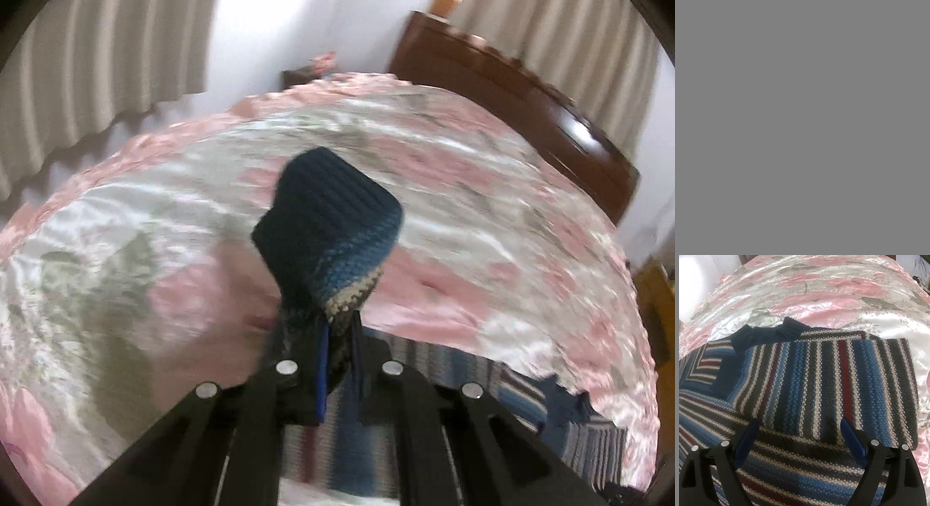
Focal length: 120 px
Which one is more distant from the lens: point x=778, y=447 or point x=821, y=465? Answer: Point x=778, y=447.
Which one is more distant from the lens: point x=833, y=321 or the striped knitted sweater at x=819, y=378? Answer: Point x=833, y=321.
Which one is more distant from the lens: point x=736, y=392 or point x=782, y=461? Answer: Point x=736, y=392.
If you stretched a string from the striped knitted sweater at x=819, y=378 straight to point x=778, y=447, how long would it be? Give it in m. Roughly is fine. Answer: Around 0.11 m.
Please estimate how far point x=747, y=469 lies from point x=833, y=321. Give it in m. Roughly is fine. Answer: ~0.30 m
